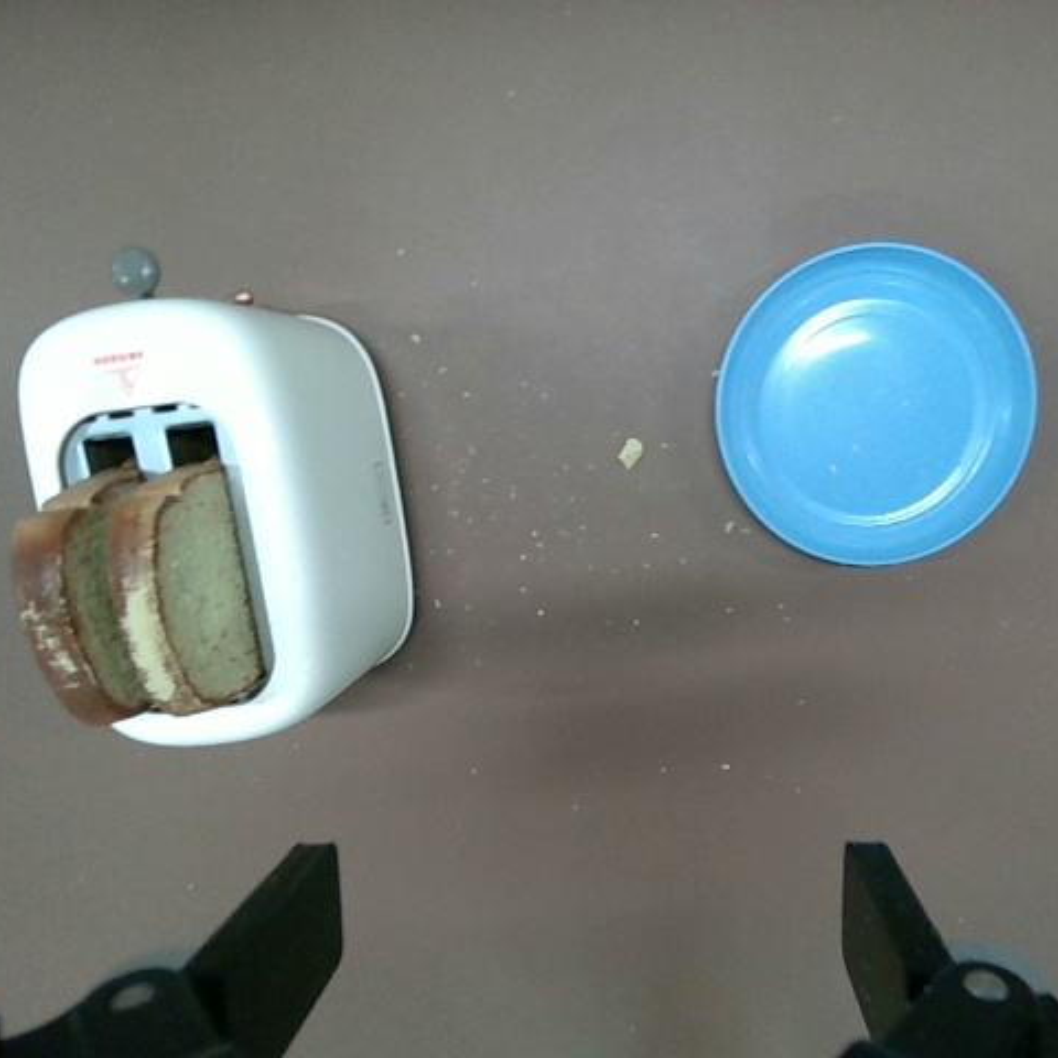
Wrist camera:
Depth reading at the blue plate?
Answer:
Looks like 0.542 metres.
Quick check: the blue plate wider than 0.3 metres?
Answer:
No.
